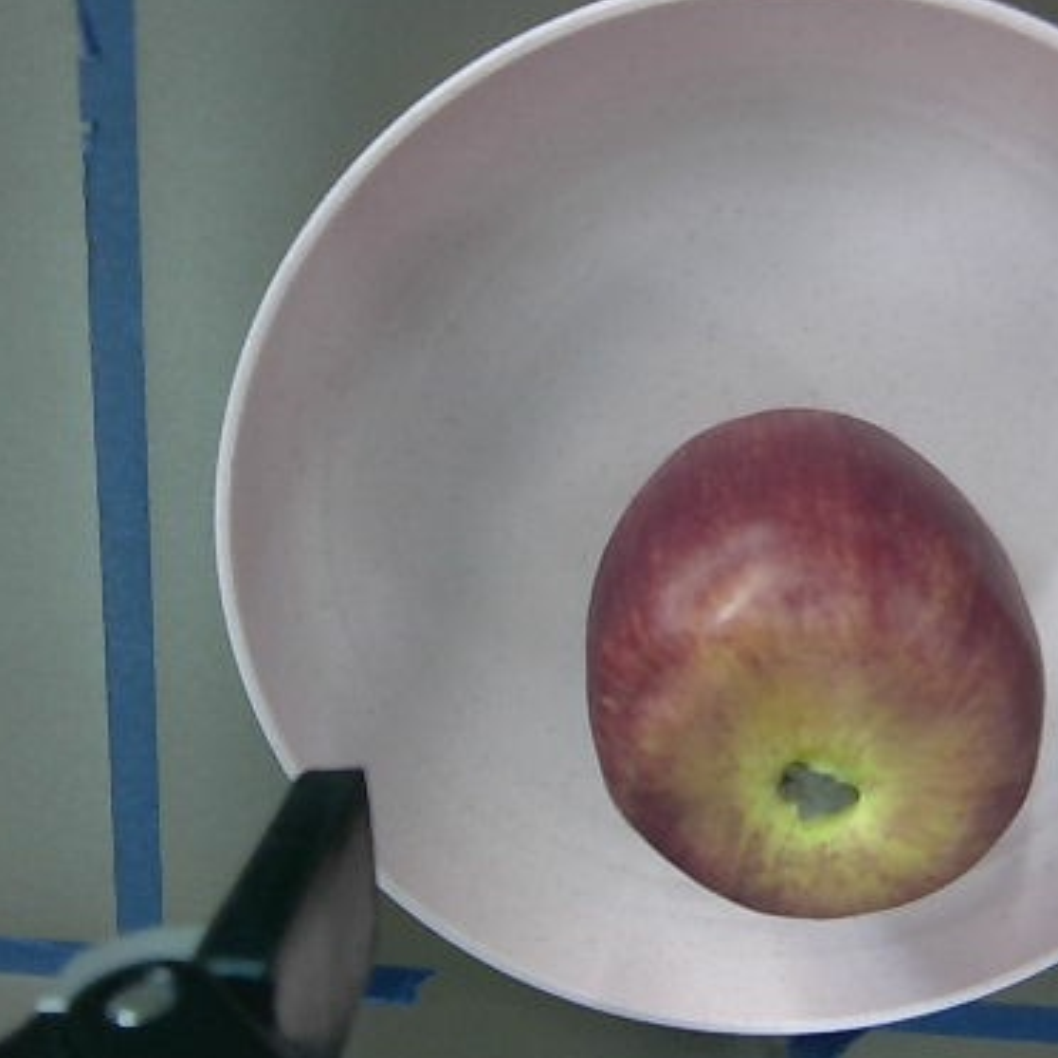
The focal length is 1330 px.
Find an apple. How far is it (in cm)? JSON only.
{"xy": [814, 698], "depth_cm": 18.3}
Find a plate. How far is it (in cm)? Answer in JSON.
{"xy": [732, 231], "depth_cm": 23.4}
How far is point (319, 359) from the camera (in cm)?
22.7
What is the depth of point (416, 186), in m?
0.22
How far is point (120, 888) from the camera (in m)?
0.28
